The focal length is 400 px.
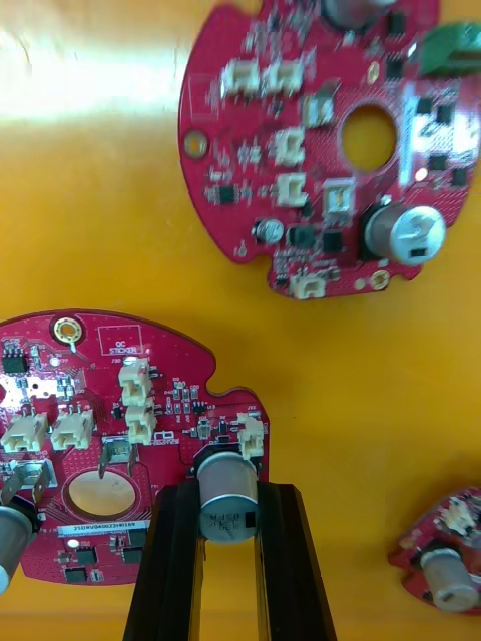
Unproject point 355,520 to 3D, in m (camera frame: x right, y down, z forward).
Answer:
(0.051, 0.087, 0.162)

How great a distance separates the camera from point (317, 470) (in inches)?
6.04

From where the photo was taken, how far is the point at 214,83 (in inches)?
3.94

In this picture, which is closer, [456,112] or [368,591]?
[456,112]

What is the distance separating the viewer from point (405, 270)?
126 mm

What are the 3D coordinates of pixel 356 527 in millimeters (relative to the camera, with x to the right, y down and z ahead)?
(52, 90, 163)

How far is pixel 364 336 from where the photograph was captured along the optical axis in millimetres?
138

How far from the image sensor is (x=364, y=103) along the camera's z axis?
0.360ft

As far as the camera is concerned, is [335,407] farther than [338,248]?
Yes

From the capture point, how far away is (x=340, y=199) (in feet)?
0.377

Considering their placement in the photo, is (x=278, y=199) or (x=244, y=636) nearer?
(x=278, y=199)

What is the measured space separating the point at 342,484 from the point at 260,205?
0.114 meters

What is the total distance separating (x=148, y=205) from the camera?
122 millimetres

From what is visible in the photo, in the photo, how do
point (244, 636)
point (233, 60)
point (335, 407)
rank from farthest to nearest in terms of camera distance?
point (244, 636), point (335, 407), point (233, 60)

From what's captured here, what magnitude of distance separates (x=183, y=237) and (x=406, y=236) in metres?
0.065

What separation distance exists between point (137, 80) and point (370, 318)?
0.105 meters

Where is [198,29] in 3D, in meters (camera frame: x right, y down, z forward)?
(-0.009, -0.079, 0.109)

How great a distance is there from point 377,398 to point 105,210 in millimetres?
115

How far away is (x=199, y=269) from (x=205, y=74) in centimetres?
5.5

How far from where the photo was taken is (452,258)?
131mm

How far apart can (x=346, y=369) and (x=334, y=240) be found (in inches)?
1.94

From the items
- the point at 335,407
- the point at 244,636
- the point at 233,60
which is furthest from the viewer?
the point at 244,636

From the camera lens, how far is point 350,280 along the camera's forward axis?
0.123 m
